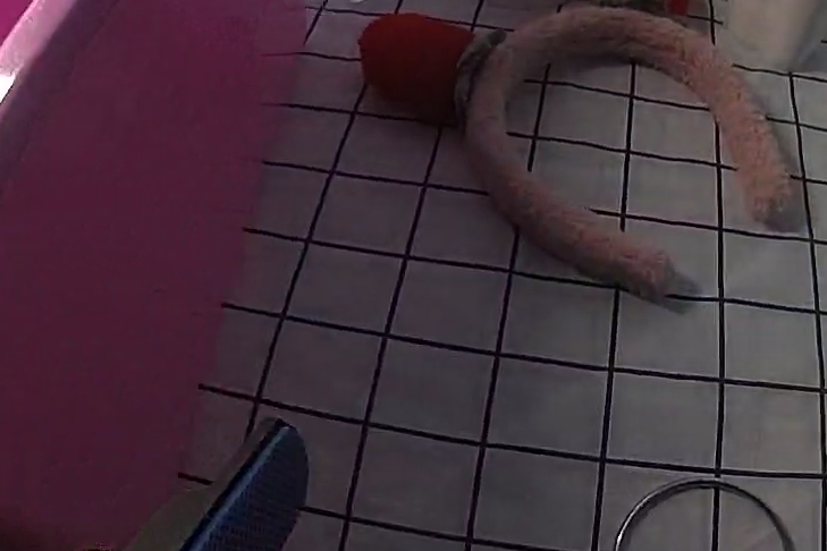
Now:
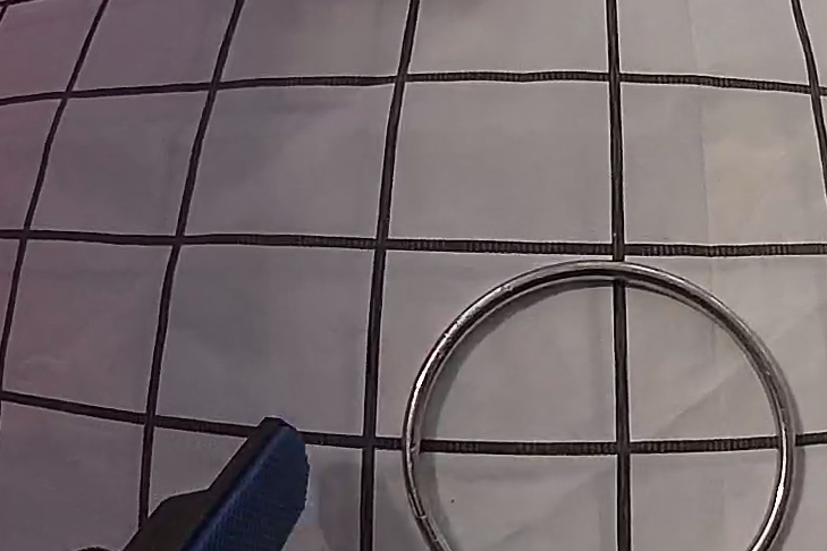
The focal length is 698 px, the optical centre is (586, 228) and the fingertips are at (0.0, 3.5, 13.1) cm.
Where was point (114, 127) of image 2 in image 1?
[429, 368]
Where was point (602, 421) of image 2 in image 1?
out of view
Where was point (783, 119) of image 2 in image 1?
[803, 407]
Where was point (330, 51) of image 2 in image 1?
[567, 345]
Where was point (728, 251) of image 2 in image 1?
[770, 475]
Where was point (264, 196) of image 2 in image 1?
[534, 427]
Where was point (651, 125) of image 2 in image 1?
[738, 408]
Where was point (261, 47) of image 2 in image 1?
[524, 334]
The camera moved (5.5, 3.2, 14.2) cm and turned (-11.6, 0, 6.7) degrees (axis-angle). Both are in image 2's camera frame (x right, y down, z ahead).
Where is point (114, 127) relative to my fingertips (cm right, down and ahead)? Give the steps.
Same point in image 1: (429, 368)
Lens distortion: too large to triangulate
Depth by eye: about 14.1 cm
Right of the camera: about -11.6 cm
Down from the camera: about -2.5 cm
From the fingertips = (right, down, depth) - fingertips = (-11.6, -2.5, 14.1) - (0.0, 3.5, 13.1) = (-11.6, -6.0, 1.0) cm
Would closing now pinch that exact spot? no
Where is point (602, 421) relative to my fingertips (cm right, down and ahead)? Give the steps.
Same point in image 1: out of view, so can't triangulate
Depth by eye: about 12.6 cm
Right of the camera = (x - centre x) * depth / focal length = (602 - 586) * 12.6 / 698 = 0.3 cm
Down from the camera = (y - centre y) * depth / focal length = (421 - 228) * 12.6 / 698 = 3.5 cm
From the fingertips = (right, down, depth) - fingertips = (0.3, 3.5, 12.6) - (0.0, 3.5, 13.1) = (0.3, 0.0, -0.5) cm
Would closing now pinch that exact spot? yes
